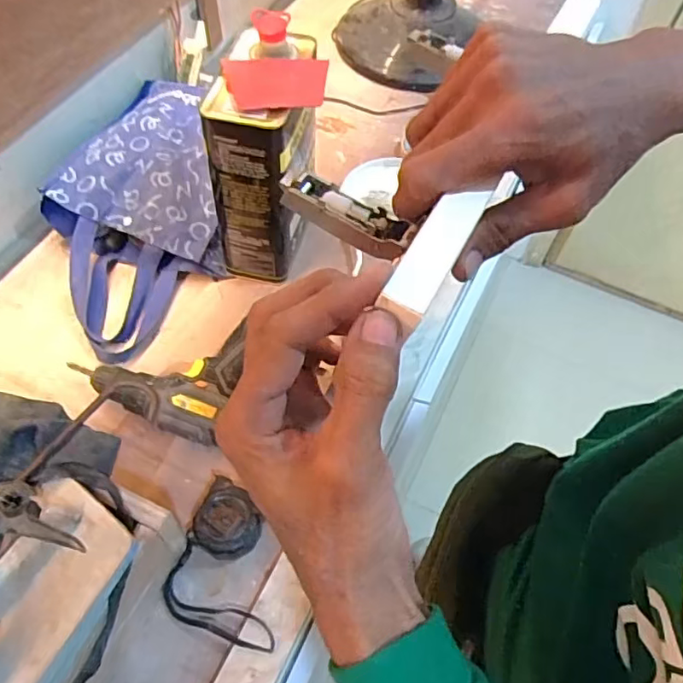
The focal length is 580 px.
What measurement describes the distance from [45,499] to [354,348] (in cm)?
36.6

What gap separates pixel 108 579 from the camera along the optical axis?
415 mm

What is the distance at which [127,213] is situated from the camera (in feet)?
2.408

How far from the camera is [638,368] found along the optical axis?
1802 mm

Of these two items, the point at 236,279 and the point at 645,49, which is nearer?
the point at 645,49

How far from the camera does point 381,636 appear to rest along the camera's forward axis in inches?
9.81

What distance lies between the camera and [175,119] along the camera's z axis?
2.586 ft

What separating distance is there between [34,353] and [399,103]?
0.686 m

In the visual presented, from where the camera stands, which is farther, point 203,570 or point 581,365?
point 581,365

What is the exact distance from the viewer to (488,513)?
46.1 centimetres

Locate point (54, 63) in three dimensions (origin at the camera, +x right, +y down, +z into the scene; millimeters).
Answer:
(-339, -328, 678)

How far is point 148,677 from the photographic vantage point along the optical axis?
0.509 meters

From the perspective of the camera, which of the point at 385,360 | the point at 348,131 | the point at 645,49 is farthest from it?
the point at 348,131

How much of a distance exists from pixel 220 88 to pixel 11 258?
40.6cm

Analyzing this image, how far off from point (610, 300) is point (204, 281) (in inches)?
55.18

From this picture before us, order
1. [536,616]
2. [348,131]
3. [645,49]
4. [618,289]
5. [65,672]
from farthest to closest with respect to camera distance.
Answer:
[618,289], [348,131], [65,672], [536,616], [645,49]

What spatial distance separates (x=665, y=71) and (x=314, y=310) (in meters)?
0.217

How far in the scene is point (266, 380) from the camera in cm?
24.8

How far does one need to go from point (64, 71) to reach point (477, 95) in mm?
616

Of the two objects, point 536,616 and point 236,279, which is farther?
point 236,279

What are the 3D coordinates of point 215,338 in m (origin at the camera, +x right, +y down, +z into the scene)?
(-0.156, -0.004, 0.711)

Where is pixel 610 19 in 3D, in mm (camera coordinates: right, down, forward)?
(589, -708, 1263)

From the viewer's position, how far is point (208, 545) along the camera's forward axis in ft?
1.822
